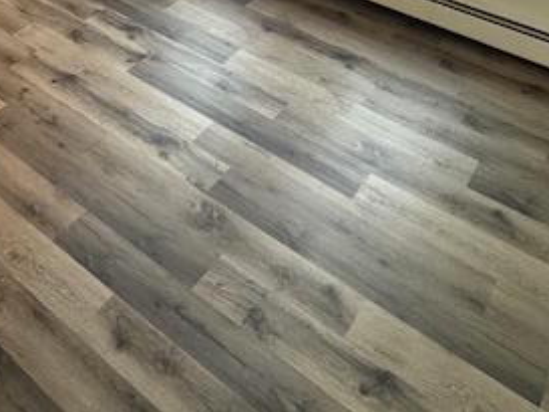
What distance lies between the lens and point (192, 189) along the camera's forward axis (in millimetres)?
1806

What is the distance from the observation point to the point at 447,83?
7.98ft

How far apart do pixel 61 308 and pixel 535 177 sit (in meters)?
1.75

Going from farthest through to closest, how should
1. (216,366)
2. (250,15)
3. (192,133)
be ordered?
(250,15), (192,133), (216,366)

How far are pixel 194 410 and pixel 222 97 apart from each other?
47.8 inches

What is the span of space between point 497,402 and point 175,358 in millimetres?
848

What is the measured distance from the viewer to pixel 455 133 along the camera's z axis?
2.24 meters

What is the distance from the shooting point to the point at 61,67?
2.05m

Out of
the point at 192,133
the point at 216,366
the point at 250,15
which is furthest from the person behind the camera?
the point at 250,15

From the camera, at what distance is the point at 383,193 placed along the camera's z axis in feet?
6.48

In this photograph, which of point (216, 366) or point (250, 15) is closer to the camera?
point (216, 366)

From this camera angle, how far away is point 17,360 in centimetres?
135

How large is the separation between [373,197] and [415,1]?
4.11ft

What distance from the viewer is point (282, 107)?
2158 millimetres

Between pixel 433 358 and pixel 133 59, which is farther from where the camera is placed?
pixel 133 59

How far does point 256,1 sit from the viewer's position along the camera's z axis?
103 inches

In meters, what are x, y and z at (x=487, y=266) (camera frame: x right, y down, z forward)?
(0.64, 0.16, 1.87)

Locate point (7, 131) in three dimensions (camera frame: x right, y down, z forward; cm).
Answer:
(-101, -28, 179)

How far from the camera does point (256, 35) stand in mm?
2437

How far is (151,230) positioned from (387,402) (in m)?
0.80

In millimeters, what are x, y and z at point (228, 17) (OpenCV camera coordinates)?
(-238, -954, 2495)

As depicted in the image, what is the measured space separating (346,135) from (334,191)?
0.98 feet
